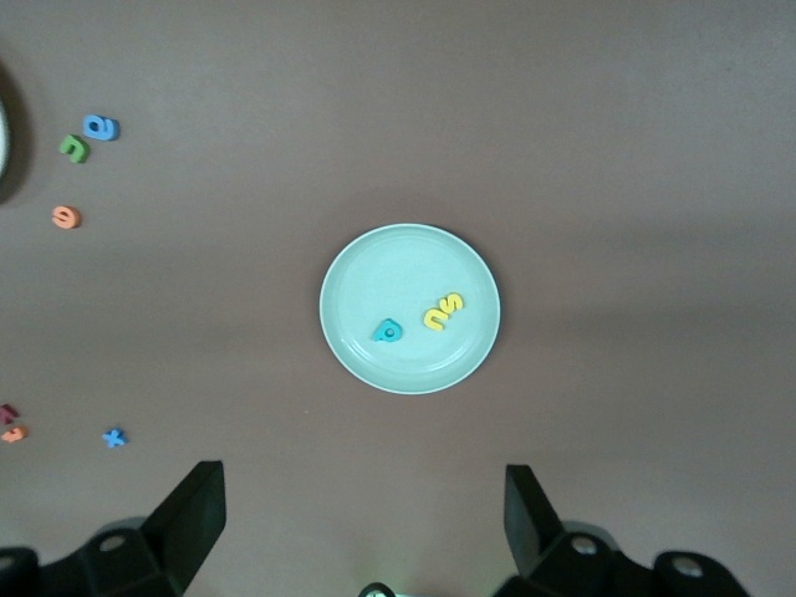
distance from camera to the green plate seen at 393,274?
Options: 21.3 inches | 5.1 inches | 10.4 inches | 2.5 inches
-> 21.3 inches
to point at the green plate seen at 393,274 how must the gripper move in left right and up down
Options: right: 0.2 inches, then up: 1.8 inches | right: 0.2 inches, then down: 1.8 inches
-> right: 0.2 inches, then up: 1.8 inches
